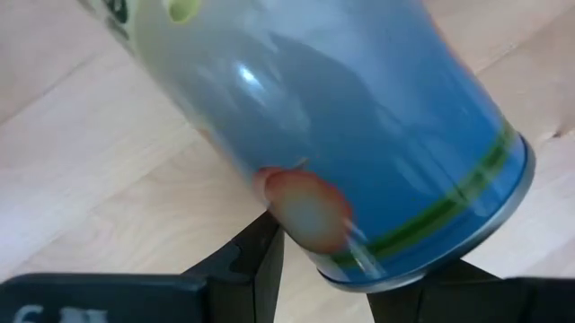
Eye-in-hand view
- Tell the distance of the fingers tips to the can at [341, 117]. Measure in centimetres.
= 6.1
